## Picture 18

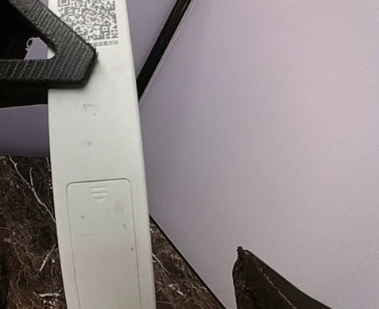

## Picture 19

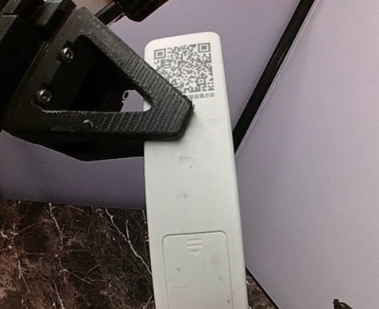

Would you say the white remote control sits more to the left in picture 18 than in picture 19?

Yes

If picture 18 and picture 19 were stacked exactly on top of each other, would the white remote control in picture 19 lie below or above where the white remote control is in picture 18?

Below

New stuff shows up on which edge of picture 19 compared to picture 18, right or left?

Left

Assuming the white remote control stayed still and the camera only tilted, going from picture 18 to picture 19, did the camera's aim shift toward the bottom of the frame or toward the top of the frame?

Toward the top of the frame

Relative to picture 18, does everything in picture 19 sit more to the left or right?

Right

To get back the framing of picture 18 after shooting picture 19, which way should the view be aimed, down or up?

Down

